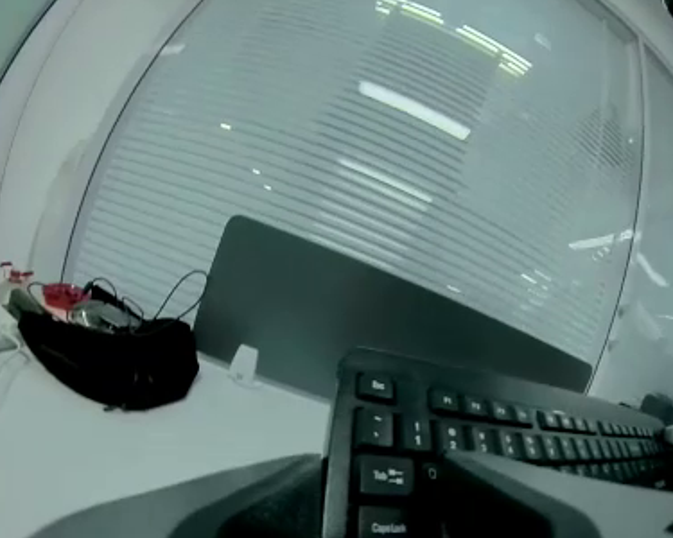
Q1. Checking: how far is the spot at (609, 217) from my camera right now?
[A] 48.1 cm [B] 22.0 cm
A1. A

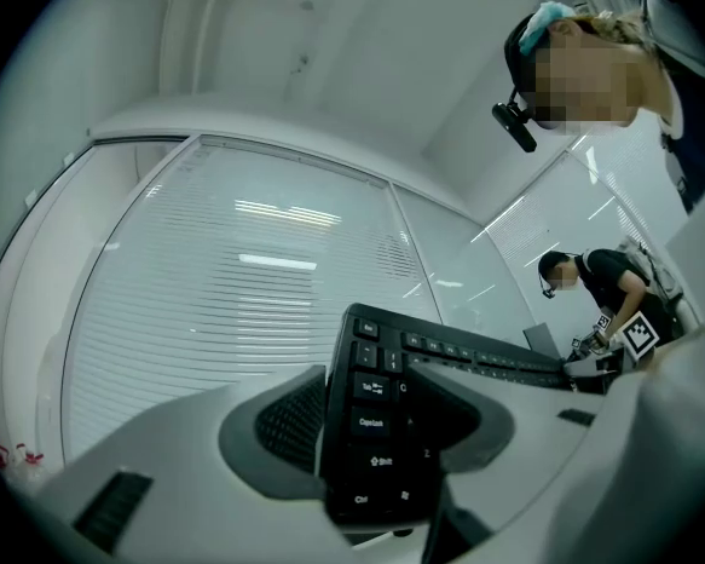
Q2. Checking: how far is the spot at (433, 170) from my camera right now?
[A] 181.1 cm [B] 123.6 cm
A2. A

